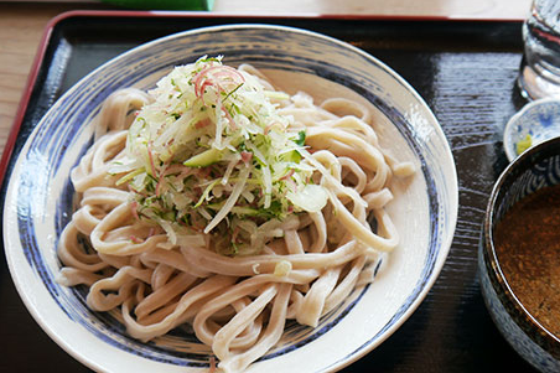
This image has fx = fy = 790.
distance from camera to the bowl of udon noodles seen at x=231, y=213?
~38.0 centimetres.
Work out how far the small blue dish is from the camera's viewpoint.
~46.0 centimetres.
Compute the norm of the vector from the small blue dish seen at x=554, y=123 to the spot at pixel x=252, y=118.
~18.4 centimetres.
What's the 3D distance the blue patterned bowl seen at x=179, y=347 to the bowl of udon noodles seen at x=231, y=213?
~6.7 centimetres.
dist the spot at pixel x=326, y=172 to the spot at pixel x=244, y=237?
~5.4 centimetres.
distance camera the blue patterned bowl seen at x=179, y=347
~36.7 centimetres.
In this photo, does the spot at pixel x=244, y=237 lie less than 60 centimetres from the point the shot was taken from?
Yes.
